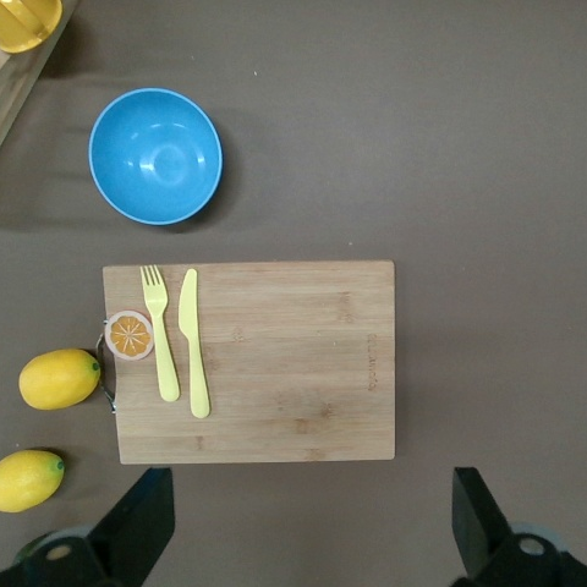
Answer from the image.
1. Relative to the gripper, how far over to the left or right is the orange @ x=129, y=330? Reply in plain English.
In the left-right direction, the orange @ x=129, y=330 is displaced from the claw by 9.3 inches to the left.
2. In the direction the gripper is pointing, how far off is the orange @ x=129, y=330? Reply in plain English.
Looking down the gripper's axis, the fingertips are behind the orange @ x=129, y=330 by 14.8 inches.
